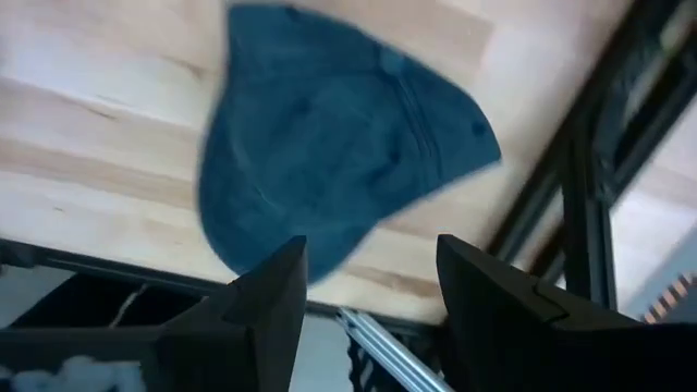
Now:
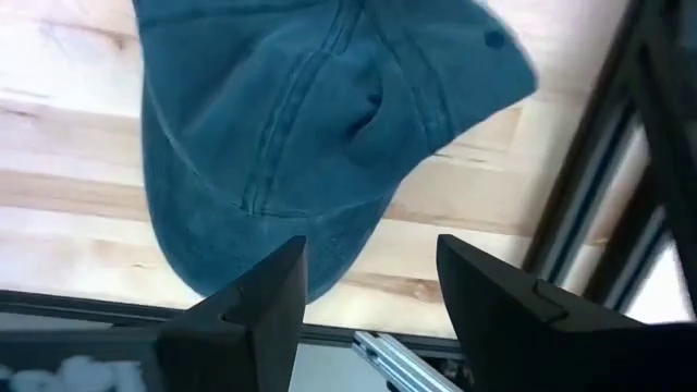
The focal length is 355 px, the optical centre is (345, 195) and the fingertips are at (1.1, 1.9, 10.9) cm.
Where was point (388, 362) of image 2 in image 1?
[365, 334]
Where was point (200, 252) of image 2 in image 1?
[245, 241]
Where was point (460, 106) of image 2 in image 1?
[450, 168]
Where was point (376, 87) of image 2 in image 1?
[395, 147]
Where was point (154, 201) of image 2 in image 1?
[205, 196]
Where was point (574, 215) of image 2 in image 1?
[512, 243]
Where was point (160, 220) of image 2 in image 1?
[210, 212]
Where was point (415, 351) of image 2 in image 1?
[385, 327]
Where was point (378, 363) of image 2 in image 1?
[355, 332]
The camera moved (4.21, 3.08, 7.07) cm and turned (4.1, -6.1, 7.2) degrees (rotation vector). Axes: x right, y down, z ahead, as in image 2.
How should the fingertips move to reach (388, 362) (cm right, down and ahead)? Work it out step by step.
In image 1: (365, 334)
Lens distortion: small
Without the rotation = (365, 334) rotated by (-4.1, 6.1, -7.2) degrees = (424, 360)
Parallax in x = 424 - 388 = 36 px
Pixels from centre = 424 - 345 = 79 px
Depth = (focal length · move right - pixels from centre · move ahead) / parallax = (355 · 4.21 - 79 · 7.07) / 36 = (1494.55 - 558.53) / 36 = 936.02 / 36 = 26.0 cm
Right of the camera = (x - centre x) · depth / focal length = (388 - 345) · 26.0 / 355 = 3.1 cm
Down from the camera = (y - centre y) · depth / focal length = (362 - 195) · 26.0 / 355 = 12.2 cm
Offset = (right, down, depth) - fingertips = (3.1, 12.2, 26.0) - (1.1, 1.9, 10.9) = (2.0, 10.3, 15.1) cm
Between the fingers? no
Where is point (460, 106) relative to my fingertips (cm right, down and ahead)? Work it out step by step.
In image 1: (450, 168)
Lens distortion: small
Without the rotation = (450, 168) rotated by (-4.1, 6.1, -7.2) degrees = (489, 177)
Parallax in y = 177 - 106 = 71 px
Pixels from centre = 177 - 195 = -18 px
Depth = (focal length · move down - pixels from centre · move ahead) / parallax = (355 · 3.08 - (-18) · 7.07) / 71 = (1093.4 - (-127.26)) / 71 = 1220.66 / 71 = 17.2 cm
Right of the camera = (x - centre x) · depth / focal length = (460 - 345) · 17.2 / 355 = 5.6 cm
Down from the camera = (y - centre y) · depth / focal length = (106 - 195) · 17.2 / 355 = -4.3 cm
Offset = (right, down, depth) - fingertips = (5.6, -4.3, 17.2) - (1.1, 1.9, 10.9) = (4.5, -6.2, 6.3) cm
Between the fingers? no
